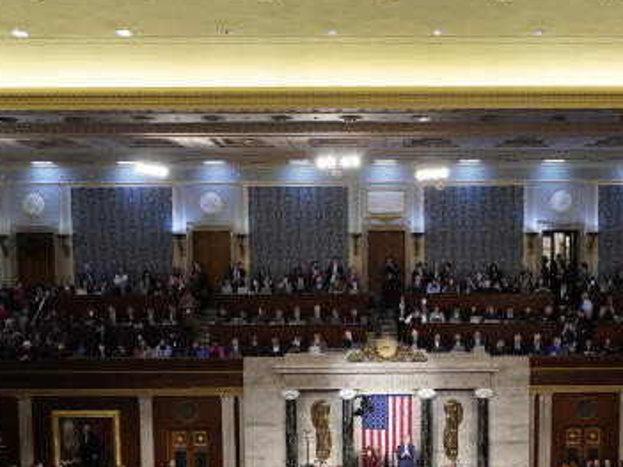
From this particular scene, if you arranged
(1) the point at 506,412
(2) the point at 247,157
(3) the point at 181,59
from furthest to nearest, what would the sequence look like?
(2) the point at 247,157
(1) the point at 506,412
(3) the point at 181,59

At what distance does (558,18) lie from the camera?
15579mm

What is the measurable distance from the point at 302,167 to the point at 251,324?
5.76 metres

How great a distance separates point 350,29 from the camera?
16558 millimetres

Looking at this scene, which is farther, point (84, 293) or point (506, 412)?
point (84, 293)

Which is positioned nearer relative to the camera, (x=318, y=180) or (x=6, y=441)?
(x=6, y=441)

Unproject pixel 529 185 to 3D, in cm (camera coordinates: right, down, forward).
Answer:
(658, -141, 2697)

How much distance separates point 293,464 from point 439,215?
362 inches

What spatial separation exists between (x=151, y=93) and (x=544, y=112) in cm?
778

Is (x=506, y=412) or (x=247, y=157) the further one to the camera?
(x=247, y=157)

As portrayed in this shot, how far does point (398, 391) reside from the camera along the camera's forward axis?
2178cm

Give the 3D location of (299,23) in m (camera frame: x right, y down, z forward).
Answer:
(-0.16, -3.55, 16.23)

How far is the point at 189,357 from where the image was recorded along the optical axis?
74.7ft

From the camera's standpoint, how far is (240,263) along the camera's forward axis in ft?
90.8

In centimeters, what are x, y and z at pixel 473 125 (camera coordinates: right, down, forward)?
(357, -233, 1993)

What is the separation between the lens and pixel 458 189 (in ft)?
89.1

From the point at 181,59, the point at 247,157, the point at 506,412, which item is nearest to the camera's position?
the point at 181,59

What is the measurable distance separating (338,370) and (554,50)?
9.14 metres

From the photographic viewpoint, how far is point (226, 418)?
22.4 m

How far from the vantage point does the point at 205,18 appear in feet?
52.7

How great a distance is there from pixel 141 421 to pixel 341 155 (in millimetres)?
8477

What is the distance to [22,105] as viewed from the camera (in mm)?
18642

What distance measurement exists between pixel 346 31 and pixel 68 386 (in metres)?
11.6
